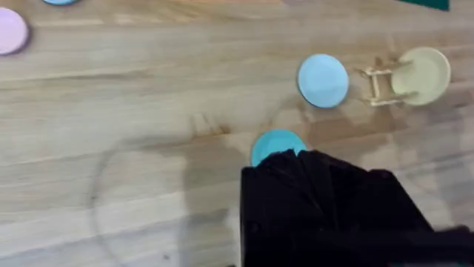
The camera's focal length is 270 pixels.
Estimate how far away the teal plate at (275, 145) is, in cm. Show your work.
True size: about 10.4 cm
Opposite edges: (251, 151), (299, 137)
Apparent size = sqrt((299 - 251)^2 + (151 - 137)^2) = 50 px
Depth = focal length * true size / apparent size = 270 * 10.4 / 50 = 56.2 cm
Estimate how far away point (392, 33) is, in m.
0.623
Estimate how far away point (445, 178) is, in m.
0.620
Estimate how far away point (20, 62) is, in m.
0.451
